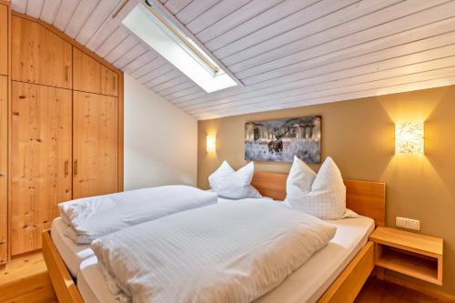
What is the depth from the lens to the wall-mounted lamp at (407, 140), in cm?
191.5
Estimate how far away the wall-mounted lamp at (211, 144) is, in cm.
369.1
